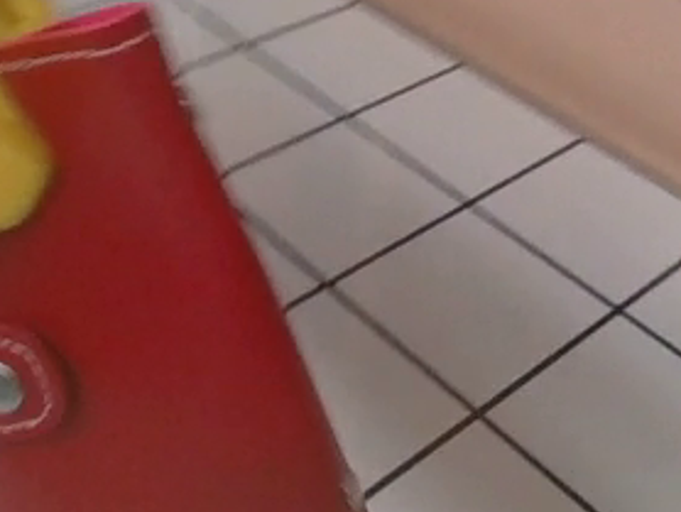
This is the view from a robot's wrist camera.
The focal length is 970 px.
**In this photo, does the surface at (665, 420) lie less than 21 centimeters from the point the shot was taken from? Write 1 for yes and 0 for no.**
0

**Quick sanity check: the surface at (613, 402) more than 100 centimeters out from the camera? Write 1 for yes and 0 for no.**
0

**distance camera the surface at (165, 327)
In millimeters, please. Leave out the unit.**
153

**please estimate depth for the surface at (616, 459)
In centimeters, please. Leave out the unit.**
40.3

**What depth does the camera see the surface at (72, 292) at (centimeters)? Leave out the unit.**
15.3

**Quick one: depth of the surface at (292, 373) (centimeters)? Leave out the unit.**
15.7

